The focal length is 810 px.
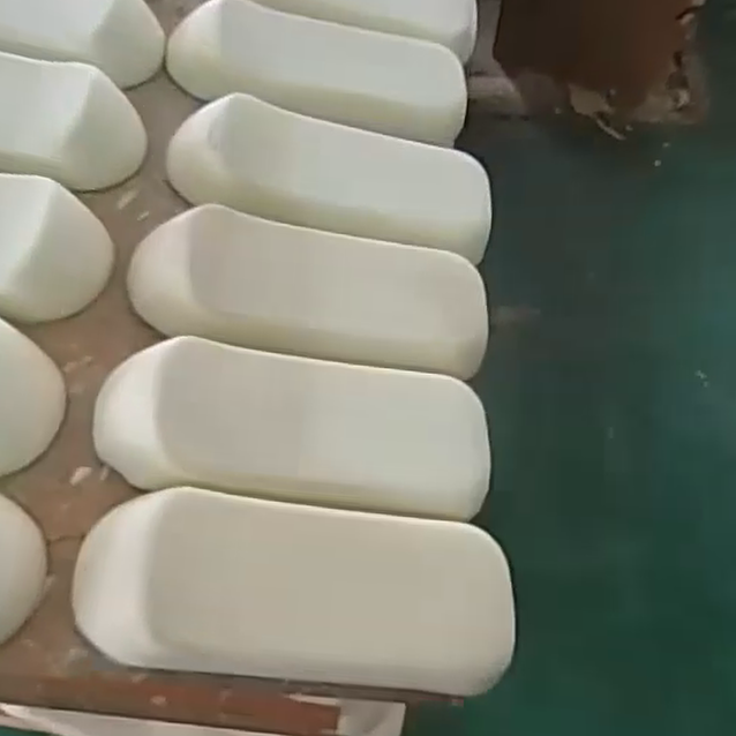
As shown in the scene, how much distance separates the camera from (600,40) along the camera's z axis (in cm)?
206.4

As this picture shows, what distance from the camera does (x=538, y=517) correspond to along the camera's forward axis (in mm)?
1490

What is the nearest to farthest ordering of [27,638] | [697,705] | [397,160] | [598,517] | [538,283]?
[27,638] < [397,160] < [697,705] < [598,517] < [538,283]

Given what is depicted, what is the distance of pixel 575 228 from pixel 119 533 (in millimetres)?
1614

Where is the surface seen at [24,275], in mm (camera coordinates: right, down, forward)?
(-365, -99, 844)

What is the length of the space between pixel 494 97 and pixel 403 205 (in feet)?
4.519

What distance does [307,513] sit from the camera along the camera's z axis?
83.5 centimetres

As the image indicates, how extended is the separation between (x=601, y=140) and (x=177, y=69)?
4.390ft

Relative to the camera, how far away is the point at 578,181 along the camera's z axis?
2.081 m

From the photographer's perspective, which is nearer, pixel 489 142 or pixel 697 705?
pixel 697 705

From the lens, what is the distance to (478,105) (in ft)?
7.381

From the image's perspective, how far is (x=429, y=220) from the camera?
1.017 meters

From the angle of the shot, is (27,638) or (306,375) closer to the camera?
(27,638)

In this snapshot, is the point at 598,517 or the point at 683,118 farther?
the point at 683,118

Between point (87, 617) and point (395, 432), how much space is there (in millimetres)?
369

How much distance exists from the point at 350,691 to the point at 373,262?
1.526 feet

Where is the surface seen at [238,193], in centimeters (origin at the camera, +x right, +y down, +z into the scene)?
(-16.3, -21.9, 99.9)

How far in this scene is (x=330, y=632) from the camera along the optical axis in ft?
2.691

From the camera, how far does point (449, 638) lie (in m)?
0.840

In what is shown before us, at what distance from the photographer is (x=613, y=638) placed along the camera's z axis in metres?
1.388

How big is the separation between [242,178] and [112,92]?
0.646 feet

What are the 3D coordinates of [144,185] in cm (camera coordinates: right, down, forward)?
(-28.2, -23.1, 100.5)

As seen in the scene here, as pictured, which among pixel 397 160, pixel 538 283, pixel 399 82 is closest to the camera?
pixel 397 160
